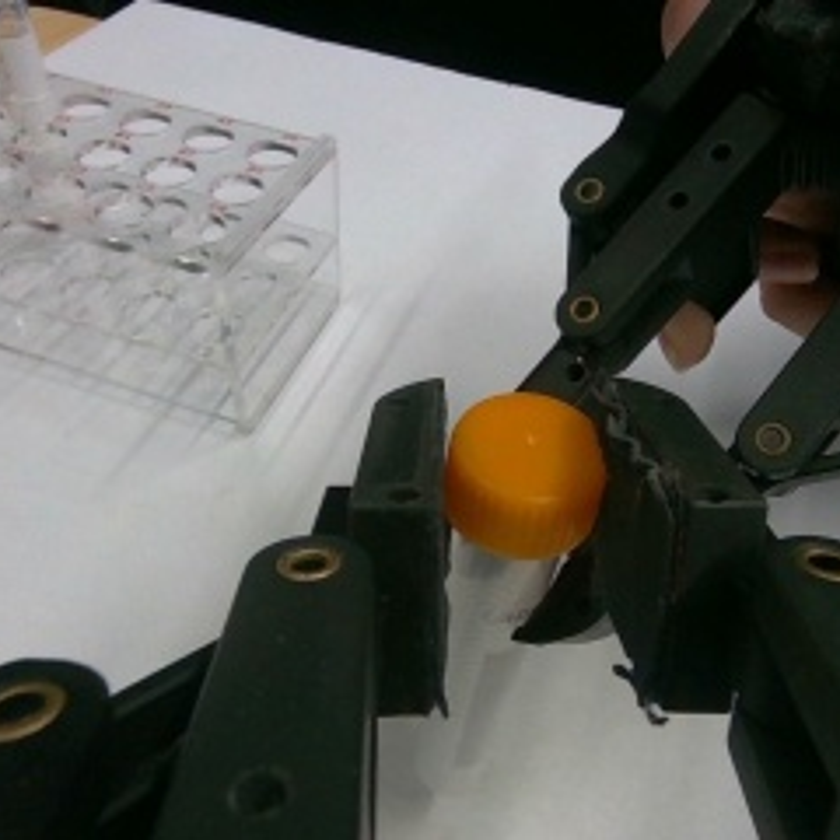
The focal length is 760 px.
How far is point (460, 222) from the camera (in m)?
0.36
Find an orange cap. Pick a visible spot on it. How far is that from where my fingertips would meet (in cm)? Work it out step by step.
Where the fingertips would meet: pixel (516, 471), depth ≈ 11.4 cm
Orange cap: pixel (526, 467), depth ≈ 9.3 cm
Forward = object depth − fingertip depth = 9.3 − 11.4 = -2.1 cm
Right of the fingertips ≈ 0.0 cm
Down from the fingertips ≈ -0.2 cm
Total distance = √(forward² + right² + down²) = √((-2.1)² + 0.0² + (-0.2)²) = 2.1 cm
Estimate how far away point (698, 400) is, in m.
0.29
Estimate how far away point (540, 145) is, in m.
0.41
